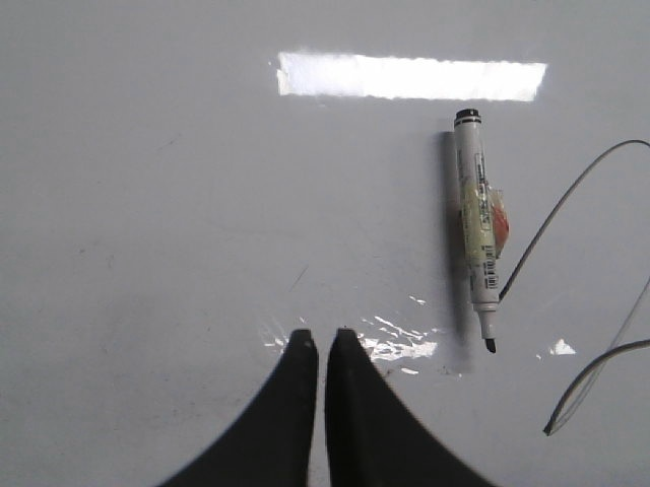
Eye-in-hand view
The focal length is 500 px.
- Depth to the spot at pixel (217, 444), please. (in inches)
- ~2.8 inches
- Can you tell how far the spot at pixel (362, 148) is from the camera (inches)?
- ~11.5 inches
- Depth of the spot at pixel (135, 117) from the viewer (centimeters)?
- ~26.9 centimeters
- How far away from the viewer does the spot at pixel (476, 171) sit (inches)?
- ~11.1 inches
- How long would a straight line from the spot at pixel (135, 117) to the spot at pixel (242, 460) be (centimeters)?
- ~23.9 centimeters
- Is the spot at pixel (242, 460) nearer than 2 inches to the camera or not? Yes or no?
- no
